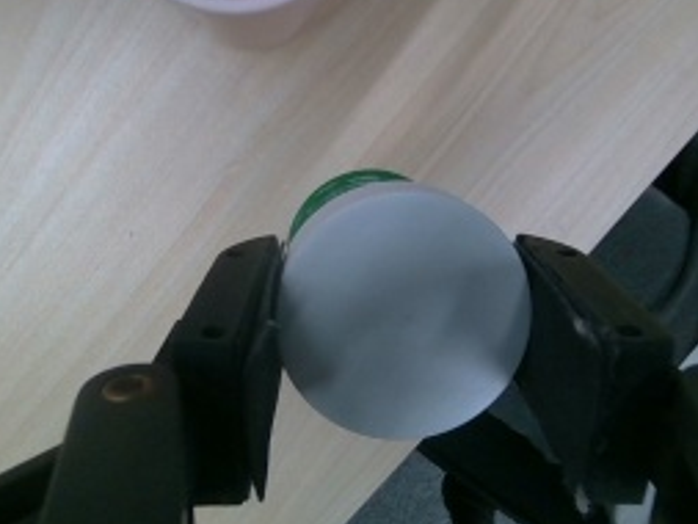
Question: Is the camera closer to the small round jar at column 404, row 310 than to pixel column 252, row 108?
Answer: yes

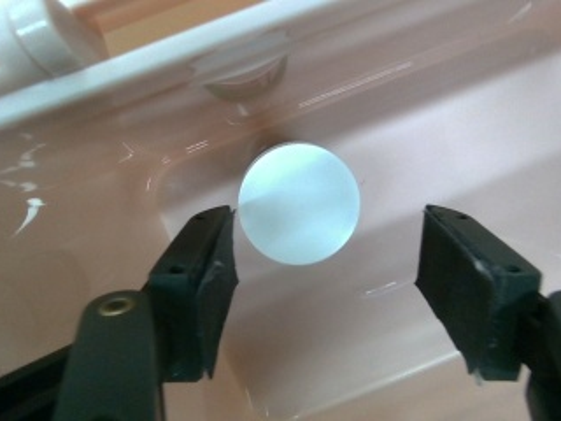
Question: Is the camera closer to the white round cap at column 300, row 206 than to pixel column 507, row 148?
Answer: yes

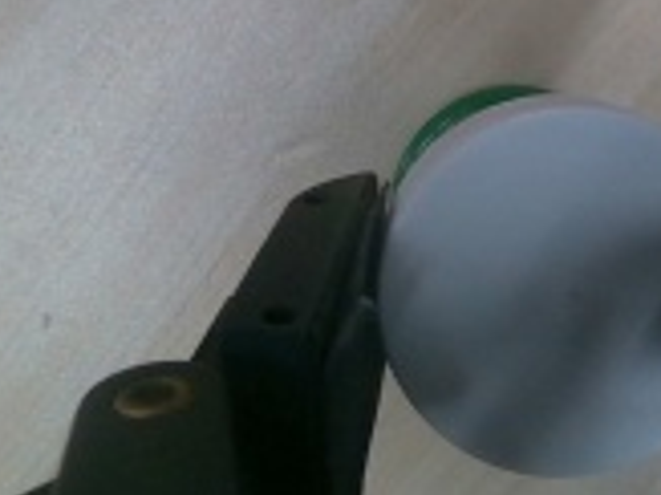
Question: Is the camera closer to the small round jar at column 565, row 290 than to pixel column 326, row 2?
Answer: yes

